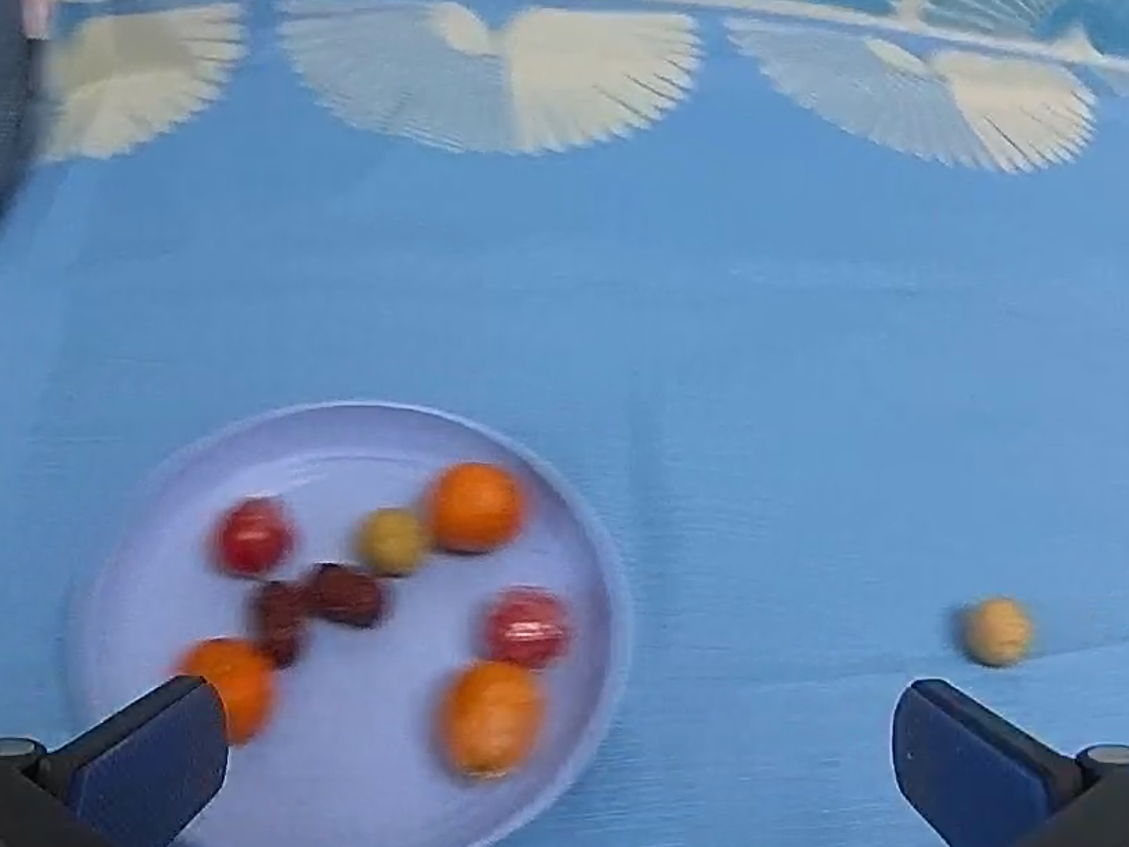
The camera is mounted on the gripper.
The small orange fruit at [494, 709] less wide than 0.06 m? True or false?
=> true
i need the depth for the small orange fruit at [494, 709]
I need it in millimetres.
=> 328 mm
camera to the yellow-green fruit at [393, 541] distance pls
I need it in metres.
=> 0.381 m
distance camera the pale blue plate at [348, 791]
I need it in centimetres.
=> 33.2 cm
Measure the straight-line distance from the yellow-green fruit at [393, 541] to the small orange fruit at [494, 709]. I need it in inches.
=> 3.3 in
